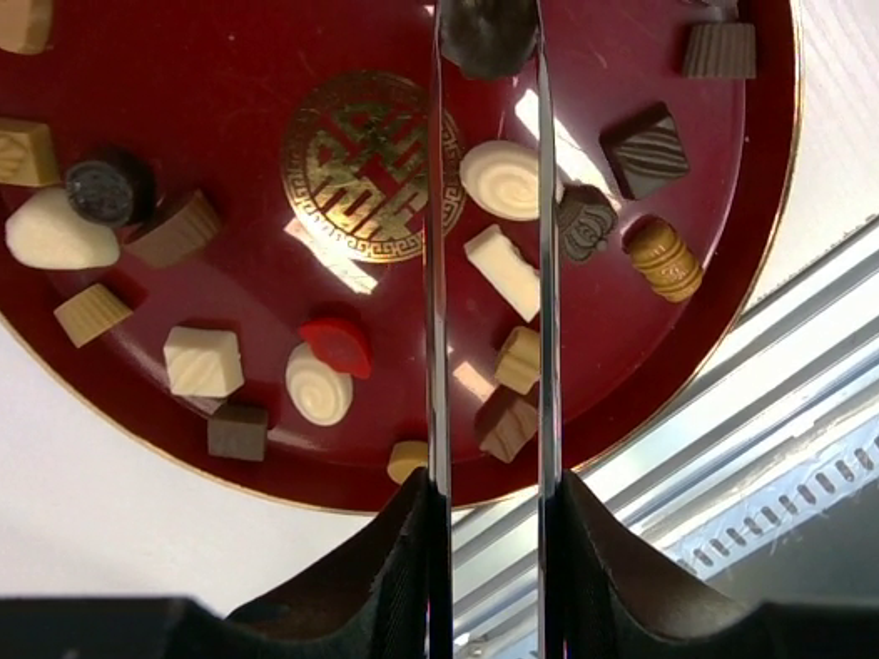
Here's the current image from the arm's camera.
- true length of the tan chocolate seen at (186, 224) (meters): 0.032
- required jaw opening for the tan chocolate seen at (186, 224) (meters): 0.018
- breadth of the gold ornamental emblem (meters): 0.053
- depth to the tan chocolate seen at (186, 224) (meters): 0.232
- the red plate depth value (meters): 0.228
